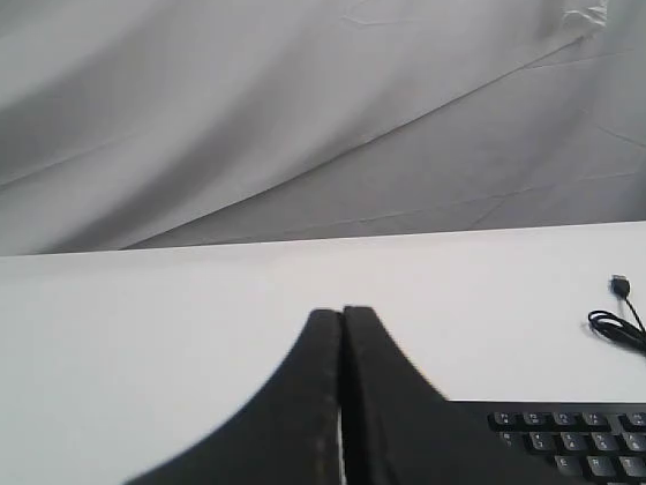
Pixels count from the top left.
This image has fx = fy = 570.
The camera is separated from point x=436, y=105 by 94.3cm.
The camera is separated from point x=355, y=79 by 90.7cm.
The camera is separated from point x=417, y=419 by 7.4cm.
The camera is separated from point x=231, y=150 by 94.8cm.
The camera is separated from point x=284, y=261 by 61.9cm.
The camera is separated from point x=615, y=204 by 104.3cm.
